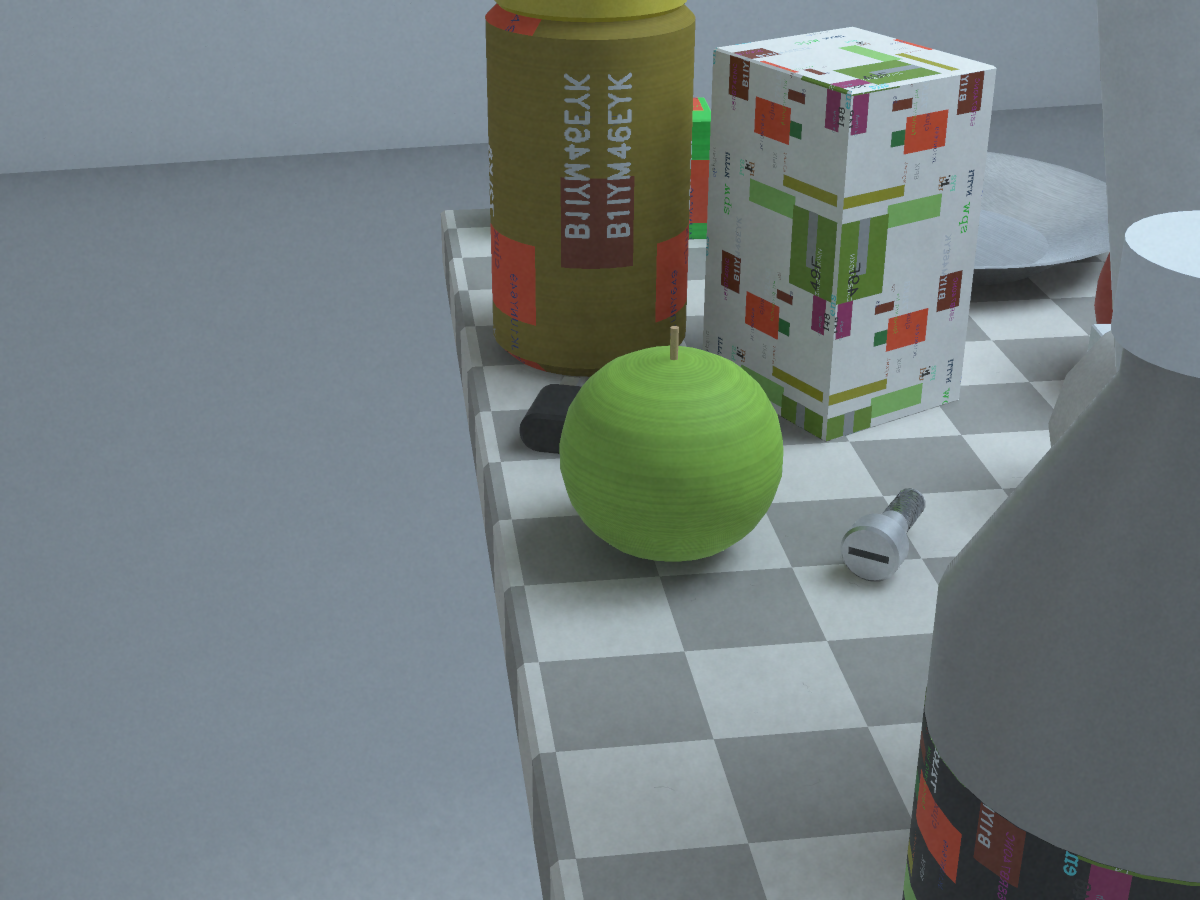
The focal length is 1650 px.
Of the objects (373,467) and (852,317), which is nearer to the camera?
(852,317)

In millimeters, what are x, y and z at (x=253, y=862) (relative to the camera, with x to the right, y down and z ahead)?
(-304, 361, 1446)

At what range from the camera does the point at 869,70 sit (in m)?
0.562

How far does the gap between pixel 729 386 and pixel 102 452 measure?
1.802 metres

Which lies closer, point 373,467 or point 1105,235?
point 1105,235

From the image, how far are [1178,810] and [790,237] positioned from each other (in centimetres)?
38.6

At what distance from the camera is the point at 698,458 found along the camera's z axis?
1.575 ft

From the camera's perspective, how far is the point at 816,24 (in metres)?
3.511

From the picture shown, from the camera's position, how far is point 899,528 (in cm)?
50.3

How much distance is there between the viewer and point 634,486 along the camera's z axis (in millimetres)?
483

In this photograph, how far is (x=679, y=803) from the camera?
412 millimetres

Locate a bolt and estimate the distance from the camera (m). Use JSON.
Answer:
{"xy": [882, 538], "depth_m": 0.498}

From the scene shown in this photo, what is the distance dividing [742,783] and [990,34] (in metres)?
3.449

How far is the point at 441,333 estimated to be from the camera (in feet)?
8.280

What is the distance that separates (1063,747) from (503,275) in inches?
17.48

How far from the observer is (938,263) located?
590 millimetres

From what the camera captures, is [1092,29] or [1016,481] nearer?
[1016,481]

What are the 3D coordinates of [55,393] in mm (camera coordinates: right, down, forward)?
(-765, -79, 2321)
